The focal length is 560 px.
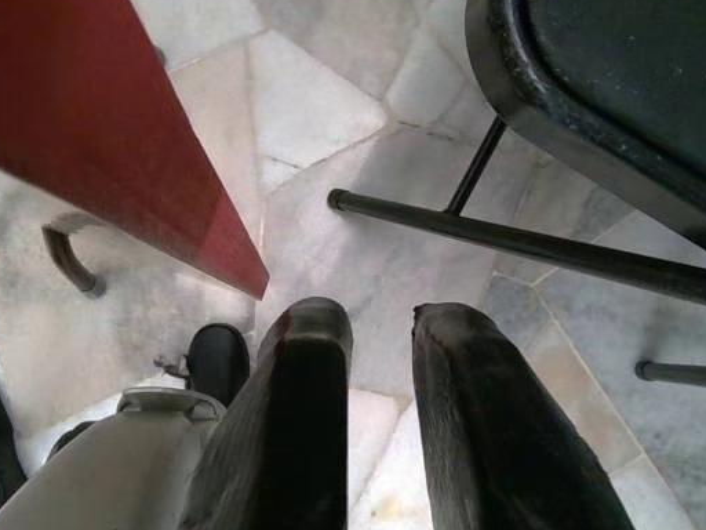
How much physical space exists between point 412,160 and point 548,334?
0.869ft

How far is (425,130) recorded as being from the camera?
66.3cm

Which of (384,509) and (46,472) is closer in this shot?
(46,472)

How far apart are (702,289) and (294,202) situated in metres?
0.453

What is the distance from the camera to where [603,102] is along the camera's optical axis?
246mm

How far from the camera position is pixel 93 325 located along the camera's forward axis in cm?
62.2

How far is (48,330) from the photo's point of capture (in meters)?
0.618

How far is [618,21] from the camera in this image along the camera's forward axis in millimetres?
239

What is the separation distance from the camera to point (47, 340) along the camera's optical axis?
0.618 metres

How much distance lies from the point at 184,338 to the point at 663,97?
53.2 cm

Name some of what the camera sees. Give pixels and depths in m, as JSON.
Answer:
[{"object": "chair", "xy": [545, 242], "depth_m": 0.359}, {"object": "red panel", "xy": [77, 112], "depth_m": 0.073}]

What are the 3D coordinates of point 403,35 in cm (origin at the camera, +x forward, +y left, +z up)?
(66.3, -6.0, 27.2)

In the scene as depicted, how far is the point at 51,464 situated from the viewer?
206 millimetres

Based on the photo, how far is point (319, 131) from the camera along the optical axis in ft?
2.141

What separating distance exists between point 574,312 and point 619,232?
0.371ft

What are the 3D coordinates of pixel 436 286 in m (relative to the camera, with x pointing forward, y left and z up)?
(0.661, -0.100, -0.024)

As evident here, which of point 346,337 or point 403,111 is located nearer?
point 346,337

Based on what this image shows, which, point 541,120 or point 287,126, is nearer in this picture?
point 541,120
